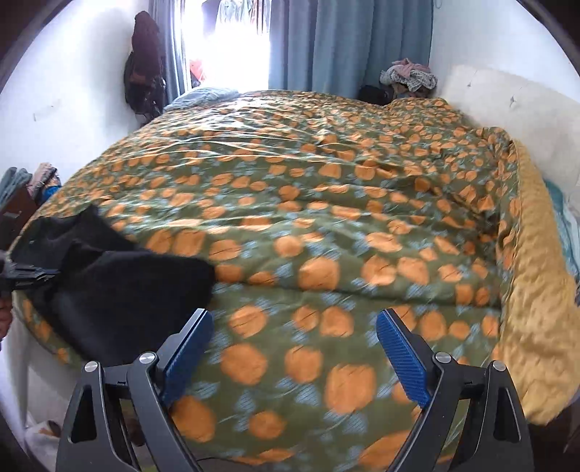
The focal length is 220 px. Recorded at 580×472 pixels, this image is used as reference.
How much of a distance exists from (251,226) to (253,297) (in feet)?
0.385

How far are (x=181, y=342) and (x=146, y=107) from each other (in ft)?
9.291

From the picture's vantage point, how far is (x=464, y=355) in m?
0.173

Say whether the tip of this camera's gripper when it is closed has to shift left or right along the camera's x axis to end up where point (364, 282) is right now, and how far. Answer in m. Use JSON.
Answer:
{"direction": "right", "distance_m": 0.082}

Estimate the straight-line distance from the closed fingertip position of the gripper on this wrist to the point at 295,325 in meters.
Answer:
0.097

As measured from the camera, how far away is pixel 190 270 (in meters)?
0.236

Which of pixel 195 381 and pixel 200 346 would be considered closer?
pixel 200 346

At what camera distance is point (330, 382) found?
17.4 cm

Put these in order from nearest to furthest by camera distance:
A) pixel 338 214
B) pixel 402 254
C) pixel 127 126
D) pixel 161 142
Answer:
pixel 402 254 → pixel 338 214 → pixel 161 142 → pixel 127 126

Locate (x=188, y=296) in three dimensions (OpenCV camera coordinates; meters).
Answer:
(-0.115, 0.051, 0.223)

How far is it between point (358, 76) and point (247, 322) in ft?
7.750

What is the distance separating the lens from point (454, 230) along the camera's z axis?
0.328 metres

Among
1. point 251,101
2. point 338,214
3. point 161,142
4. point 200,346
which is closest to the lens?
point 200,346

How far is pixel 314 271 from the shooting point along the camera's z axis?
262mm

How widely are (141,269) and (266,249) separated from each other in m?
0.158

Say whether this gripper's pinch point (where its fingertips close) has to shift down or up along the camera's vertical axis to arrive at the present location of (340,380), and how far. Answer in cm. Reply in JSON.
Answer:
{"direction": "down", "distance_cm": 8.2}

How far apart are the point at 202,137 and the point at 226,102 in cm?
70.9

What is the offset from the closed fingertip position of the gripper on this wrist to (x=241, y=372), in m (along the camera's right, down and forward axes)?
(-0.048, 0.076, 0.051)

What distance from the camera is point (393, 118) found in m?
0.901

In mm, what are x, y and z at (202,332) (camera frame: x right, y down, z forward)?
(-44, 40, 97)

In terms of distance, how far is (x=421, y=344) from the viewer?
3.00 inches

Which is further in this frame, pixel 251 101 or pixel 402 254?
pixel 251 101

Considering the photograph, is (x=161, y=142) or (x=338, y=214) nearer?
(x=338, y=214)

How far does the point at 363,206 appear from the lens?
1.221 ft

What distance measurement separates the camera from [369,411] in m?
0.151

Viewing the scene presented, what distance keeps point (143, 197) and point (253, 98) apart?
109.2cm

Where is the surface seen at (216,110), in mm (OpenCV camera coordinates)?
(-387, -696, 915)
